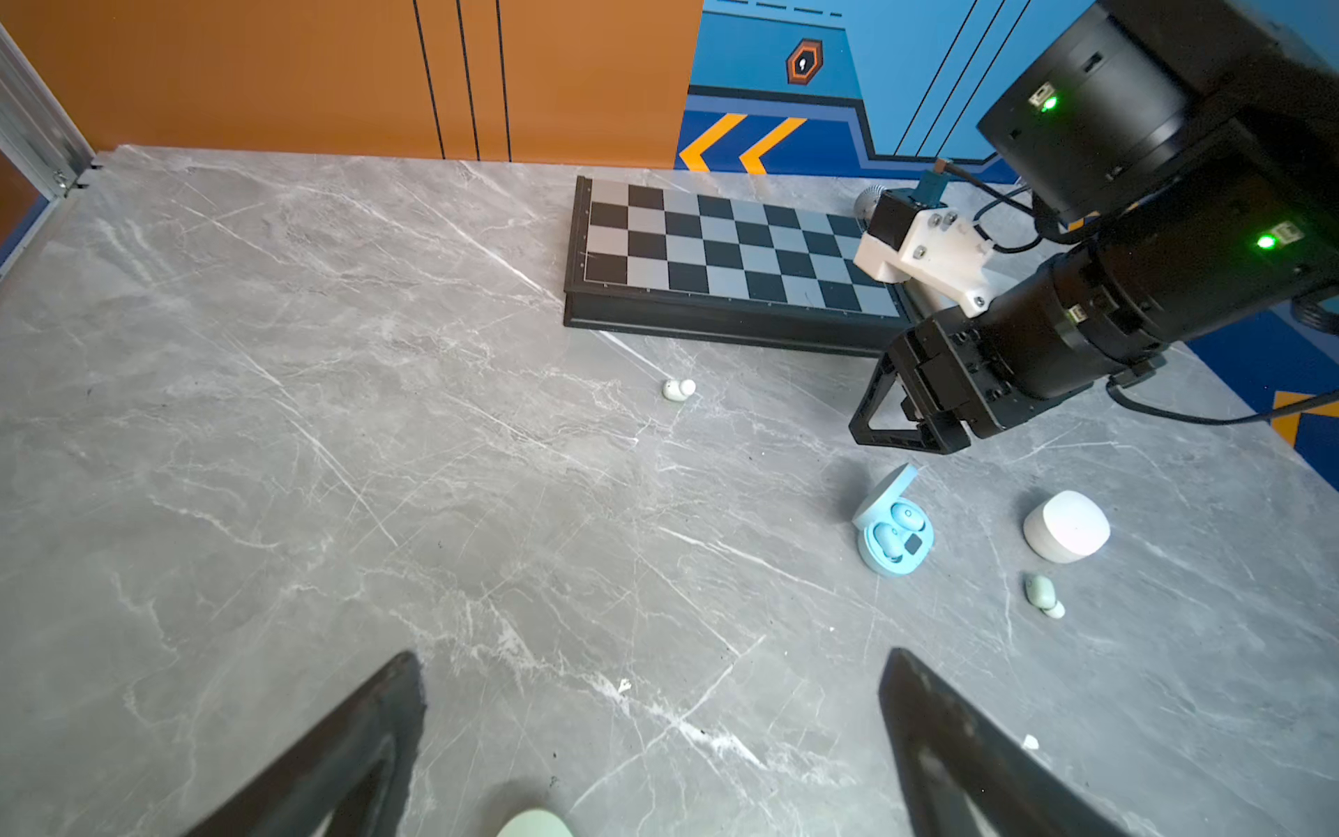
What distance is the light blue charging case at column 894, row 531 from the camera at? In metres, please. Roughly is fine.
0.32 m

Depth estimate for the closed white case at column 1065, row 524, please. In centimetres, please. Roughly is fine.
34 cm

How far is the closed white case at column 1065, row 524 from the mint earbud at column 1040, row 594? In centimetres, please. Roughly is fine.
5 cm

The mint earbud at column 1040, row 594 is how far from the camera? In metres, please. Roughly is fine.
0.33 m

